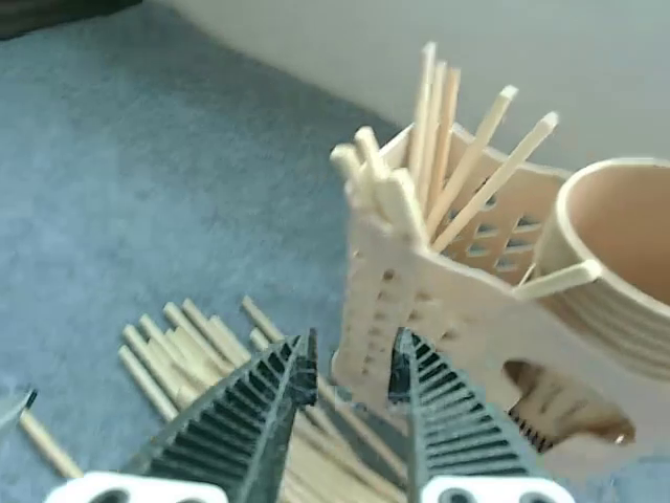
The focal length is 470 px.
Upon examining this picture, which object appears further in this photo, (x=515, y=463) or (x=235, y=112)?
(x=235, y=112)

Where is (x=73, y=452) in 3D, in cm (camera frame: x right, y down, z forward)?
(-14.7, 10.7, 25.4)

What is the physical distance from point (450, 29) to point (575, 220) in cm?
28.1

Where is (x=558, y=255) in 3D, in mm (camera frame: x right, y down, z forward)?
(66, 1, 148)

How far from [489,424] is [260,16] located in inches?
21.17

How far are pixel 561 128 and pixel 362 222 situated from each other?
289 millimetres

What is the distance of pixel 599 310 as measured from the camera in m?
0.134

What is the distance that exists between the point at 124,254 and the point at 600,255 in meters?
0.307

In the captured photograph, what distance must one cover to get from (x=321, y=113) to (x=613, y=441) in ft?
1.342

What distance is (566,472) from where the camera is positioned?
0.669 ft

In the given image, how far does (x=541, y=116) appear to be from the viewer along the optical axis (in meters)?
0.395

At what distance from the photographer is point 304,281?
1.133 ft

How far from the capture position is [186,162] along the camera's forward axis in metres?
0.422

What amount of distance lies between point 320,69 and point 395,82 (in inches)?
3.79

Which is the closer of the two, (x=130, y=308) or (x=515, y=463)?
(x=515, y=463)

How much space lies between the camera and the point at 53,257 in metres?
0.338

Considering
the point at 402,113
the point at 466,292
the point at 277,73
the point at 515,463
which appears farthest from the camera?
the point at 277,73

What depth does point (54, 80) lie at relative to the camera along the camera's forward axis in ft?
1.611

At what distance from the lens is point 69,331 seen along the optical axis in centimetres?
30.0

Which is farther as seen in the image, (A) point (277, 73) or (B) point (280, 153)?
(A) point (277, 73)

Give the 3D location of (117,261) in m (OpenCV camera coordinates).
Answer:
(-0.165, 0.007, 0.341)

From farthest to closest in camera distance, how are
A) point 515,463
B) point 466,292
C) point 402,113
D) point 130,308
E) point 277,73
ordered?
point 277,73
point 402,113
point 130,308
point 466,292
point 515,463

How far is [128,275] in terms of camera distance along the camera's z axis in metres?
0.334
